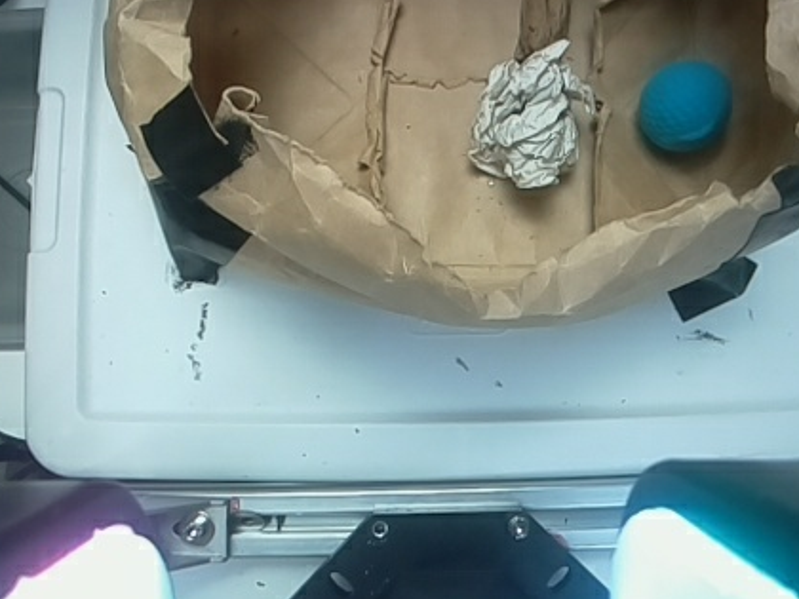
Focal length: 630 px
- How far into the scene is the bag @ (360,215), counting from the camera? Tell me briefly.
- Roughly 17.9 cm.
- How far into the scene is the ball @ (685,103), counting from the camera? Tell me briefly.
- Roughly 26.8 cm.
- Estimate the real-world distance between the ball @ (685,103) and the bag @ (360,215). Tell me briefly.
- It comes to 17.8 cm.
- Does a 9 cm opening suffice to grasp the ball @ (685,103) across its width?
- Yes.
